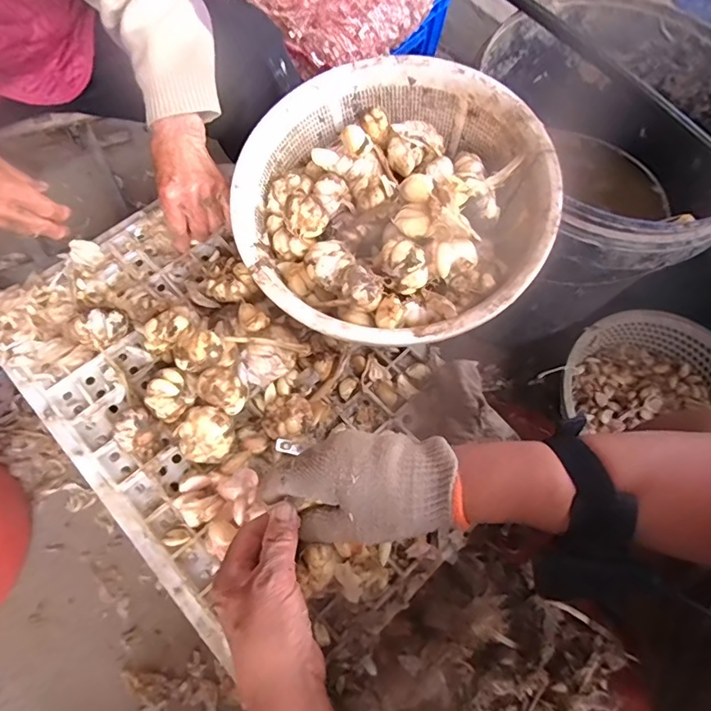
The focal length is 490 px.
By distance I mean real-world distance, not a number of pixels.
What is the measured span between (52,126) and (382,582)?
696mm

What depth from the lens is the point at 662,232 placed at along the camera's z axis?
50.8 cm

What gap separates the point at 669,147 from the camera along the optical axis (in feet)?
2.365

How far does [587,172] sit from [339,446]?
66.2 centimetres

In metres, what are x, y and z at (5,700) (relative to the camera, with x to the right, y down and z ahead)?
(-0.467, 0.461, 0.650)

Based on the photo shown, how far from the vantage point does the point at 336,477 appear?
31.8 centimetres

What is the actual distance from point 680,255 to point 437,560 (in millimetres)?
430

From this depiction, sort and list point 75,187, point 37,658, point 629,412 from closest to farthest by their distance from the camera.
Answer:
point 37,658, point 629,412, point 75,187

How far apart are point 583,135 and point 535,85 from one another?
11.7 cm

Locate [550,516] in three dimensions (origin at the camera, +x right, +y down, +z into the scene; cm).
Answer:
(12.3, 10.2, 30.7)

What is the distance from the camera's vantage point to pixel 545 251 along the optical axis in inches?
16.91

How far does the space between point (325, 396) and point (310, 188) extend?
0.216 m

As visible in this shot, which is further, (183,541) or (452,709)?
(452,709)

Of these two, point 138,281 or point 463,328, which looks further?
point 138,281

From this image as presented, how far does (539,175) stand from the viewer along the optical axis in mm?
467

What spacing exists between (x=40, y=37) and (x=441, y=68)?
405 millimetres

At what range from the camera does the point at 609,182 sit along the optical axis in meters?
0.754

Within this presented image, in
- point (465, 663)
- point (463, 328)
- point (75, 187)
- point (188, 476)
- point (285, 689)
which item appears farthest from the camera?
point (75, 187)

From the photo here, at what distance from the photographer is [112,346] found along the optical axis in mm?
522

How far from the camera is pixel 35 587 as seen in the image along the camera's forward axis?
2.289 ft

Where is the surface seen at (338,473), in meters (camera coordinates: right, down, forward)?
(-0.011, 0.077, 0.319)

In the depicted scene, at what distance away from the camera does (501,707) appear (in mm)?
603

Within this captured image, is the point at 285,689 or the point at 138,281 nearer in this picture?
the point at 285,689
